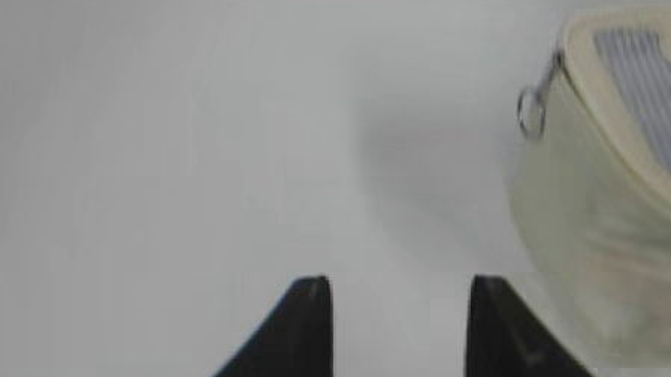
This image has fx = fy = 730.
To line up with the bag at (653, 228), the gripper must shift right.
Moving straight along its axis, the tool tip reaches the level of the bag at (653, 228) after 20.2 centimetres.
